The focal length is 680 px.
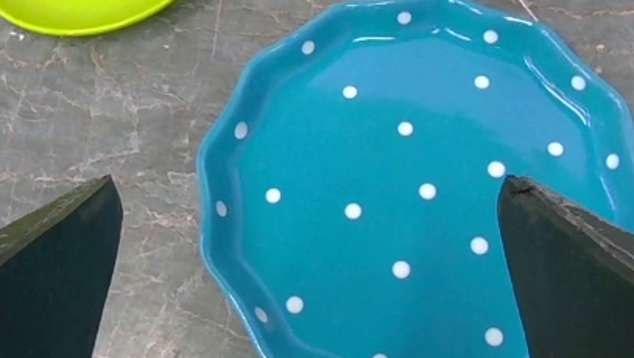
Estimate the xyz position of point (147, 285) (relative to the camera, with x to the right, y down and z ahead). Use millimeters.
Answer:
(-78, 48, 314)

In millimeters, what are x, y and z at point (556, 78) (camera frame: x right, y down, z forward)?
(113, -48, 315)

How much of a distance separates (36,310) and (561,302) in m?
0.085

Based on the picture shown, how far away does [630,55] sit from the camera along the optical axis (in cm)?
33.3

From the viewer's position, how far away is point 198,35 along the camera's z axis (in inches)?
14.15

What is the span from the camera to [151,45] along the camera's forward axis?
0.360 m

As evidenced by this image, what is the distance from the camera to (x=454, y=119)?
319 mm

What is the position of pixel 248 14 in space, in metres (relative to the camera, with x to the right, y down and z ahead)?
(-0.037, -0.090, 0.361)

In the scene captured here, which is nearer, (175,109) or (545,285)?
(545,285)

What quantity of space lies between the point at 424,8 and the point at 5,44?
0.759 ft

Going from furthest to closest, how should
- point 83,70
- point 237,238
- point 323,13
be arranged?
point 83,70
point 323,13
point 237,238

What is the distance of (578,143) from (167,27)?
0.220m

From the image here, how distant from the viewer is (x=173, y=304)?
31.0cm

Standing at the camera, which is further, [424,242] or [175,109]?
[175,109]

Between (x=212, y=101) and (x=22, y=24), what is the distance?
0.112 metres

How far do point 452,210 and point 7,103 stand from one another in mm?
238

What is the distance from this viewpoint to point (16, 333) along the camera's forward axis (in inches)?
3.96

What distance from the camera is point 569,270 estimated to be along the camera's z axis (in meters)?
0.111

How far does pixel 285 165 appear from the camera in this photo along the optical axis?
12.50 inches

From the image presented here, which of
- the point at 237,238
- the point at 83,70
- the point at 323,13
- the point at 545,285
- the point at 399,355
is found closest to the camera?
the point at 545,285

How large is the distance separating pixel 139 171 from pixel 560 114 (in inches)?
8.05

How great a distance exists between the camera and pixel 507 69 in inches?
12.76

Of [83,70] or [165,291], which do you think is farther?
[83,70]
